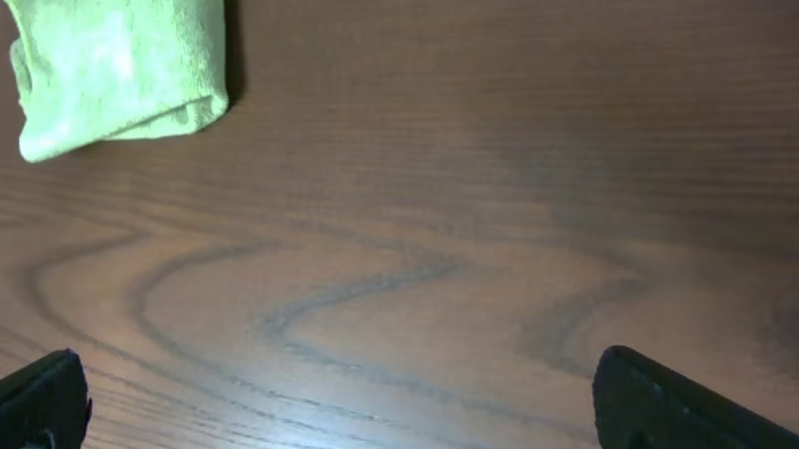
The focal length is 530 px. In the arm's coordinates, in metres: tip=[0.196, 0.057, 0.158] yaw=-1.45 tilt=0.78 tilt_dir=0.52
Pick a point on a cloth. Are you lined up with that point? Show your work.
Cloth: pixel (120, 47)
Where the gripper would land if it went straight down: (462, 361)
Gap right in the picture: about -0.191 m
Gap up in the picture: about 0.184 m
Picture right, in the arm's axes = (cos(yaw), sin(yaw)) = (cos(-1.45), sin(-1.45)) = (0.121, -0.993)
Picture up, in the arm's axes = (-sin(yaw), cos(yaw)) = (0.993, 0.121)
Move = gap right * picture right + gap up * picture up = -0.191 * (0.121, -0.993) + 0.184 * (0.993, 0.121) = (0.160, 0.212) m
New position = tip + move = (0.196, 0.057) + (0.160, 0.212) = (0.356, 0.269) m
Length of the move = sqrt(0.160^2 + 0.212^2) = 0.266 m
Lined up (within 0.02 m)? 0.266 >= 0.02, so no
